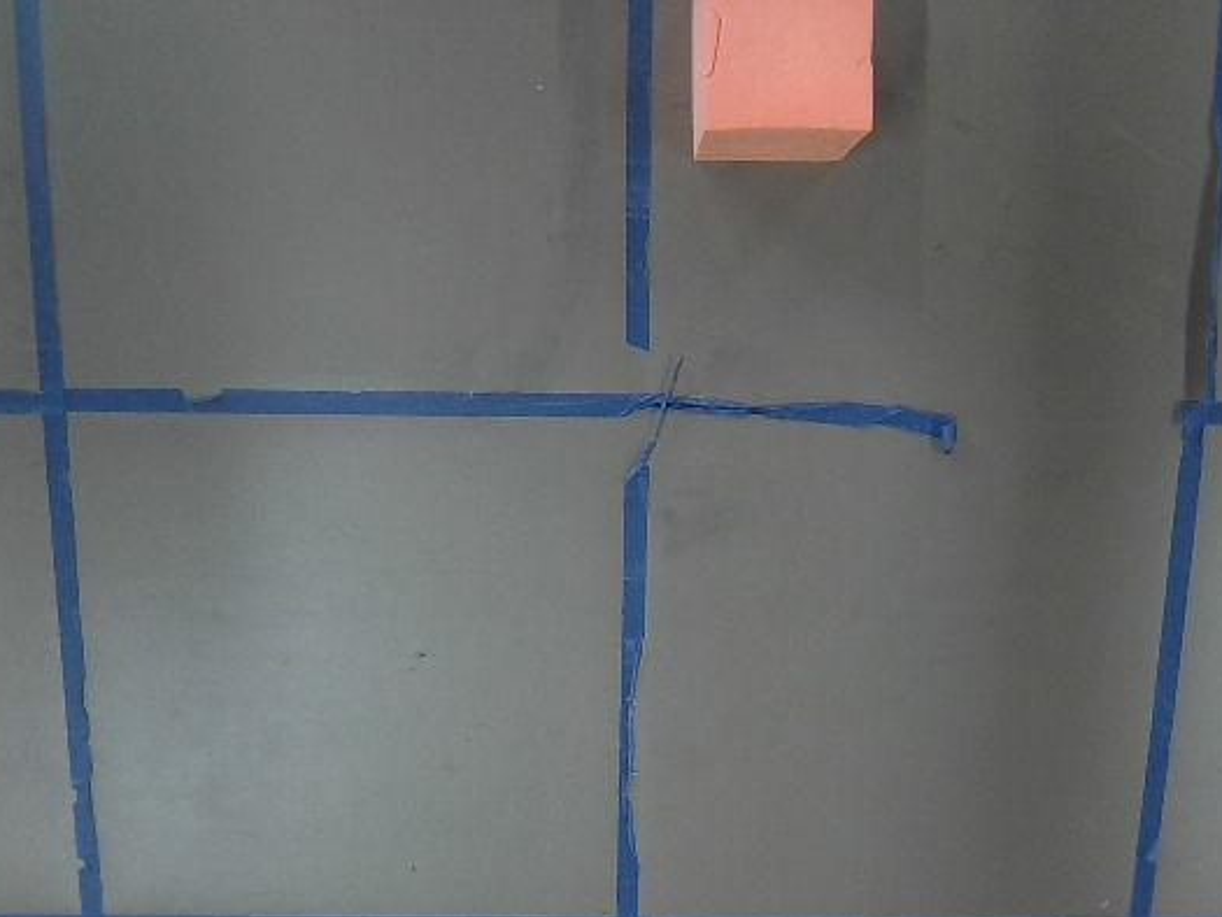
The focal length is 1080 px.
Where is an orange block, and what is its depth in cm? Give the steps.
Pixel: (783, 68)
Opposite edges: (694, 80), (871, 80)
Span in pixels = 871 - 694 = 177 px
Real span ≈ 6.2 cm
Distance = focal length · real span / span in pixels = 1080 · 6.2 / 177 = 37.8 cm
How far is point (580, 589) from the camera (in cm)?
46.7
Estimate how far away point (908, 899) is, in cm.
49.6
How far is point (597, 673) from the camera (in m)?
0.47
